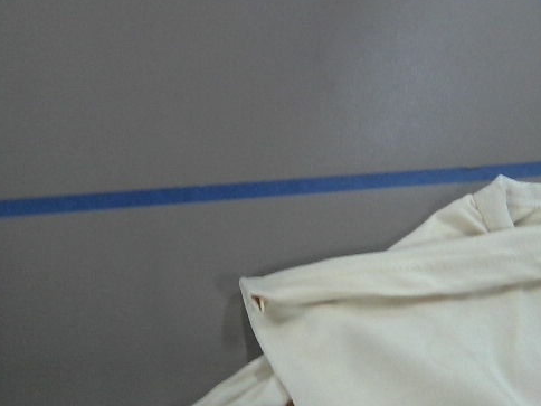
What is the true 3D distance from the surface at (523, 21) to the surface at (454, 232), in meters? 0.175 m
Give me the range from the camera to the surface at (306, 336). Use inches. 9.9 in
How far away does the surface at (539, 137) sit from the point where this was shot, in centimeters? 32.2 cm
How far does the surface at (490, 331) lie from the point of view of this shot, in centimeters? 26.6 cm
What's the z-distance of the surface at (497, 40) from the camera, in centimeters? 34.6 cm
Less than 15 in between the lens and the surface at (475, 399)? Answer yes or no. yes
